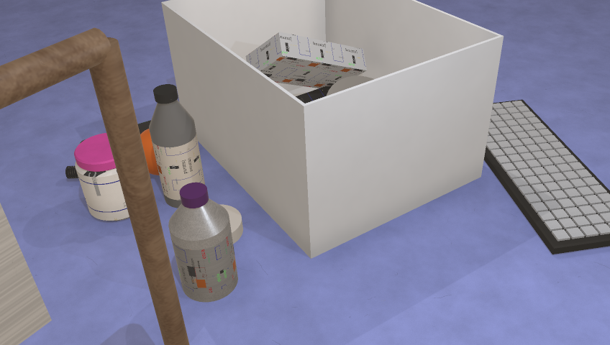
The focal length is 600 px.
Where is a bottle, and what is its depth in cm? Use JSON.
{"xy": [203, 245], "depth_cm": 65.7}
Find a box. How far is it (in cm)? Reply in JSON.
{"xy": [306, 60], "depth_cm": 89.3}
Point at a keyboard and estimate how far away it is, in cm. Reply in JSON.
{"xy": [547, 180], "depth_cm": 84.4}
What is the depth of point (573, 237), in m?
0.749
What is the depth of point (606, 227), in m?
0.760
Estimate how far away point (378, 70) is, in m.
1.006
